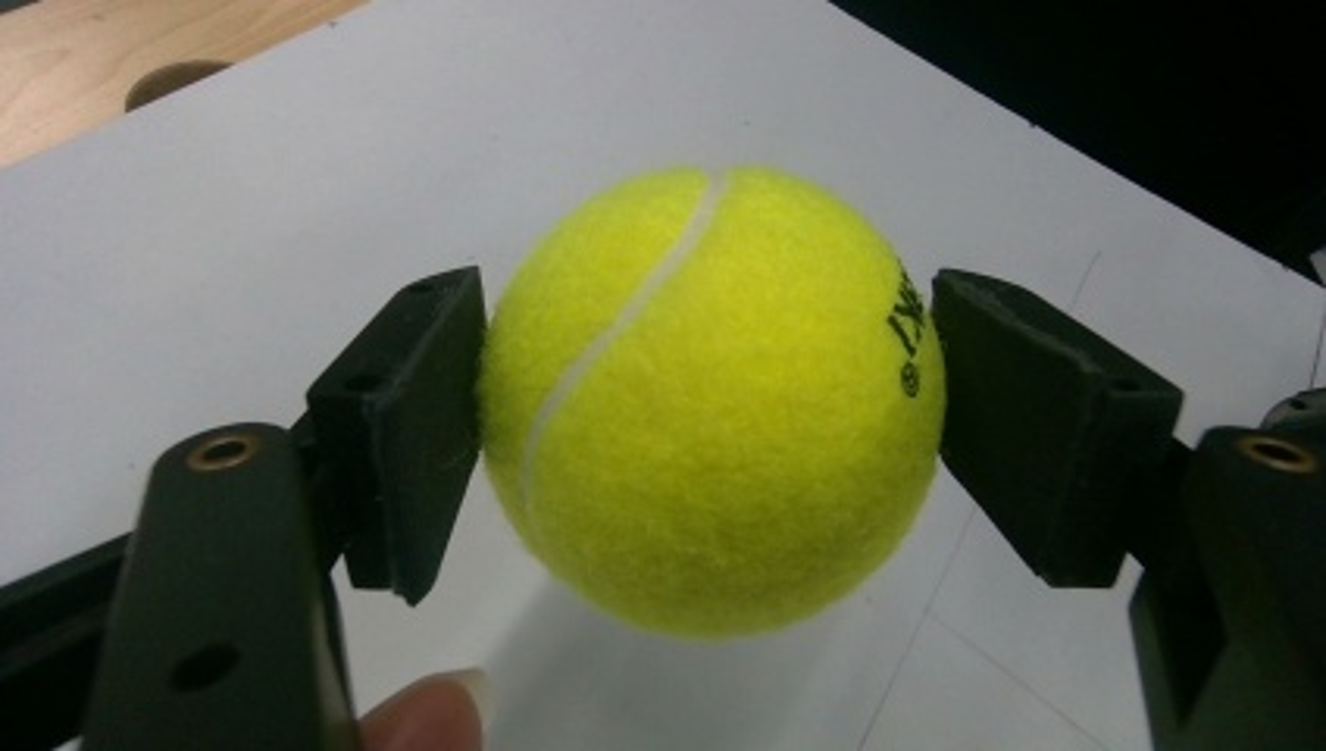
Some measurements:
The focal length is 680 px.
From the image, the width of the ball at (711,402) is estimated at 2.6 inches.
